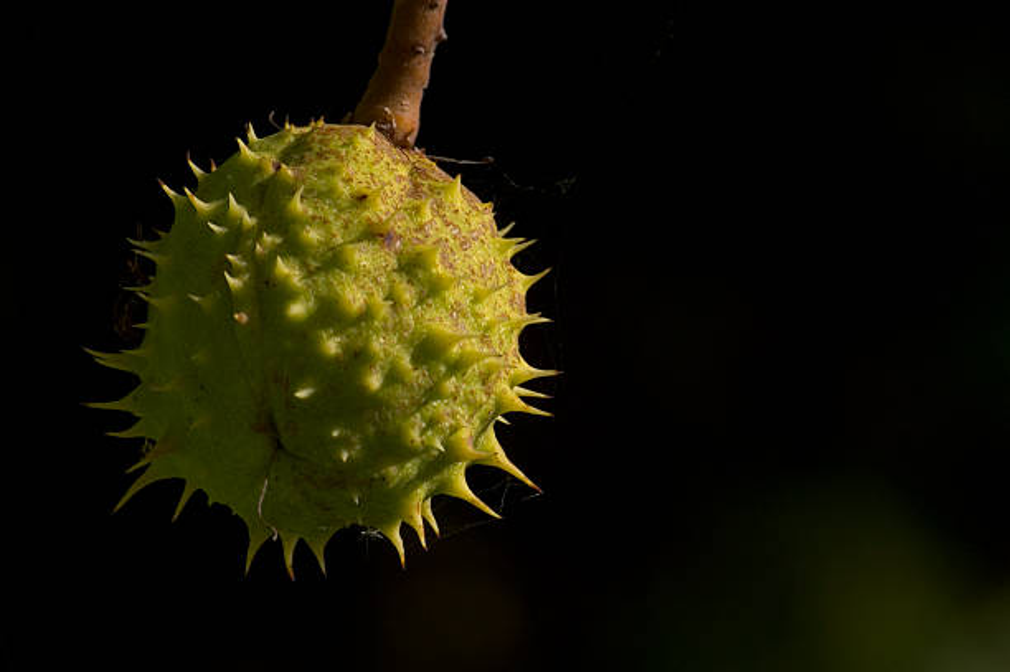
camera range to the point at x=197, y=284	22 cm
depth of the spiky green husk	21 cm
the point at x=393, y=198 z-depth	22 cm
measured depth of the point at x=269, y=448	22 cm
